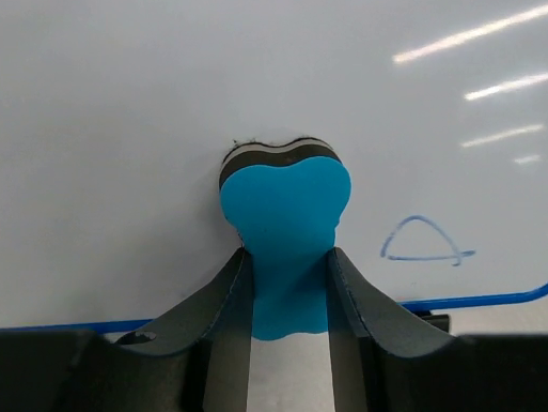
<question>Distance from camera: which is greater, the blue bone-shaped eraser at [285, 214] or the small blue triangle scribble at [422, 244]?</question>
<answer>small blue triangle scribble</answer>
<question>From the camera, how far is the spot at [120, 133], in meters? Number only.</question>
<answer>0.132</answer>
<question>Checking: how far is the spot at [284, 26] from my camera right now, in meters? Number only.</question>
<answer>0.114</answer>
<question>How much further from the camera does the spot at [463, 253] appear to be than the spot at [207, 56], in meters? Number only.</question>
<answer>0.055</answer>
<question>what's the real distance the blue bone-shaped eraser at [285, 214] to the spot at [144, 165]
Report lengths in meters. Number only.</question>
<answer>0.049</answer>
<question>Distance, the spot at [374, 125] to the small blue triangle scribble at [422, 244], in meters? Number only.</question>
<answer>0.061</answer>
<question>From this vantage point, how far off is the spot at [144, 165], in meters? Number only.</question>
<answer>0.136</answer>
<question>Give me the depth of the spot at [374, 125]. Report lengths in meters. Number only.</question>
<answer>0.133</answer>
